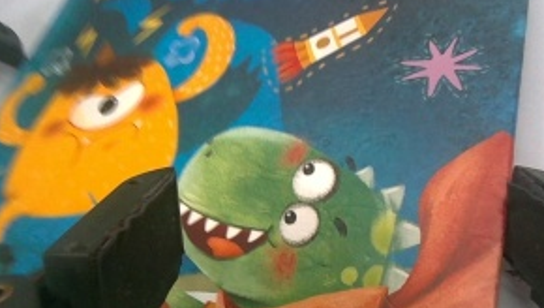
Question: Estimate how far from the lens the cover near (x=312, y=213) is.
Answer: Around 98 millimeters.

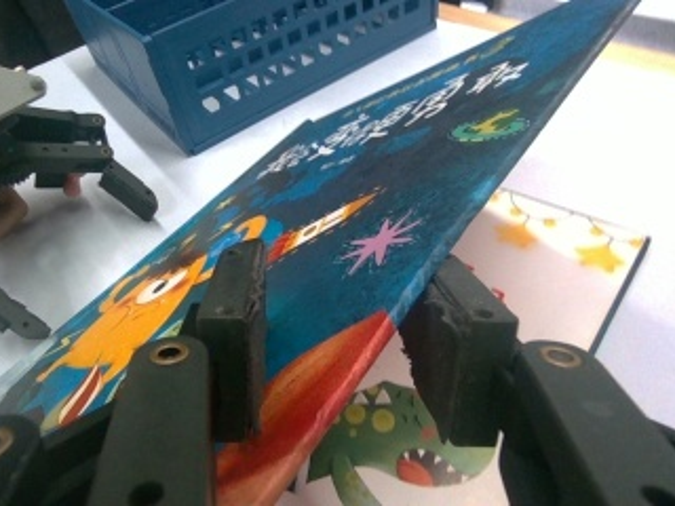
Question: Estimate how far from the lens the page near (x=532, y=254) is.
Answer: Around 241 millimeters.

